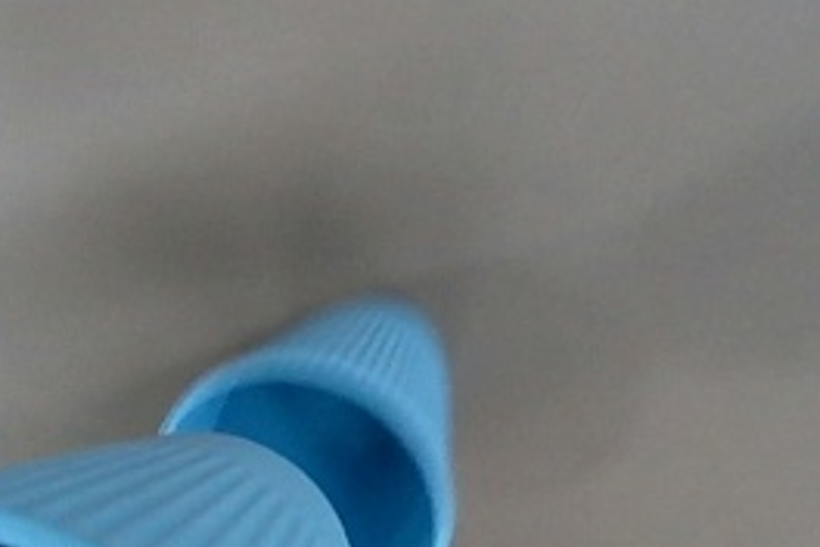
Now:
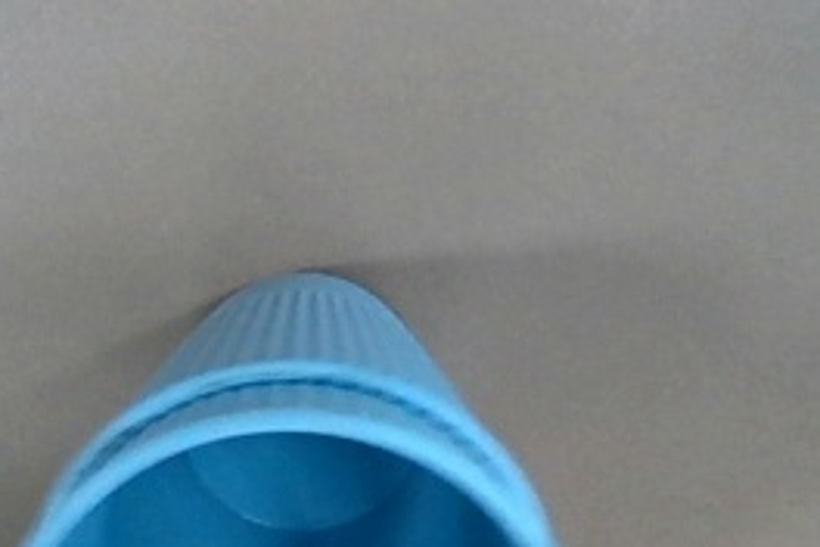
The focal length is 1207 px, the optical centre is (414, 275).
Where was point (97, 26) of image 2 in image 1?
[209, 146]
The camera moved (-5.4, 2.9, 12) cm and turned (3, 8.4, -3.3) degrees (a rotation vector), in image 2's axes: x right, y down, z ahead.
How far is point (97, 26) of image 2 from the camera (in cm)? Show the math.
In image 1: (209, 146)
Lens distortion: small
With the camera's turn undone = (209, 146) rotated by (-3, -8.4, 3.3) degrees = (29, 189)
Disparity in y = 189 − 26 = 163 px
Pixels from centre = 189 − 275 = -86 px
Depth = (focal length × move down − pixels from centre × move ahead) ÷ disparity = (1207 × 2.9 − (-86) × 12) ÷ 163 = (3500.3 − (-1032)) ÷ 163 = 4532.3 ÷ 163 = 27.8 cm
